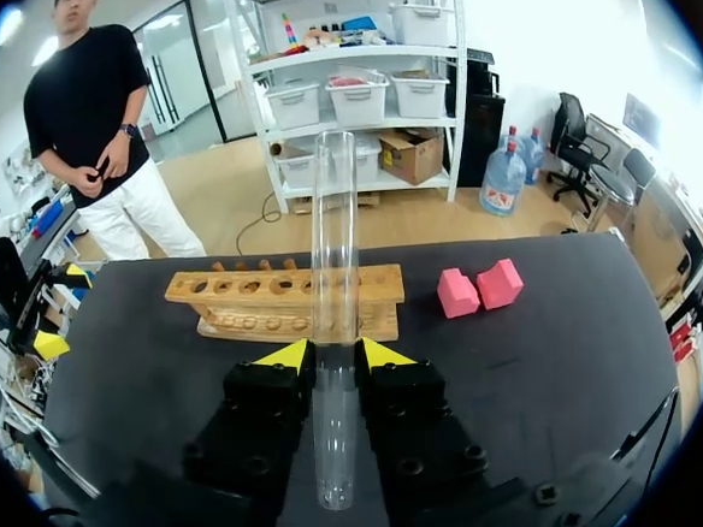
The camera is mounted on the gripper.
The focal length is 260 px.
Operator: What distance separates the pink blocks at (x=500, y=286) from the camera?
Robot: approximately 255 millimeters
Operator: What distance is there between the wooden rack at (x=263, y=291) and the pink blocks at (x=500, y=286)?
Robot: approximately 251 millimeters
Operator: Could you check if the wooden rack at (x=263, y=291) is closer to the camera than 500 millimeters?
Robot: yes
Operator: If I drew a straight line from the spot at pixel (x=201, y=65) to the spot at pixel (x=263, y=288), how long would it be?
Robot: approximately 3527 millimeters
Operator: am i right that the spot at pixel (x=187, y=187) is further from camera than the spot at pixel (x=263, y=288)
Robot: yes
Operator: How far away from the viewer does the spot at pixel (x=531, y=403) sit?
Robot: approximately 187 millimeters
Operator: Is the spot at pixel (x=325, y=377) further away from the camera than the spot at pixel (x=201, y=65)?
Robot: no
